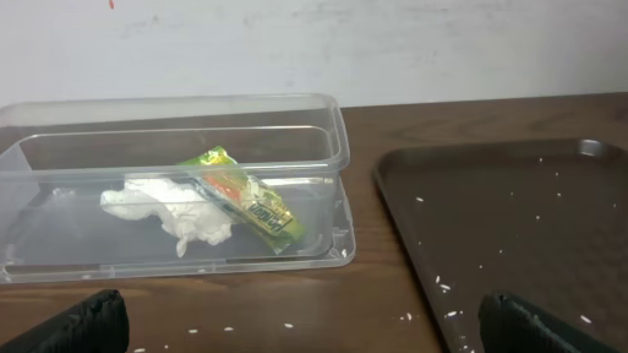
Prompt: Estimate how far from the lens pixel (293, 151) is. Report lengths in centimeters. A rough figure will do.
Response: 40 cm

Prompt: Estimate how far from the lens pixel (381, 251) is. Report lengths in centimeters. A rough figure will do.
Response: 35 cm

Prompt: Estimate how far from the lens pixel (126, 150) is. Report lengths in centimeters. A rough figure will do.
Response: 40 cm

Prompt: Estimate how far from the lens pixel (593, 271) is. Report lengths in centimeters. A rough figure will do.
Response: 32 cm

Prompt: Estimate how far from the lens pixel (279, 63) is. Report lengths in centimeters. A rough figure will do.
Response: 58 cm

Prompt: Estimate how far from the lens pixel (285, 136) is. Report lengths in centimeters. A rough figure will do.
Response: 39 cm

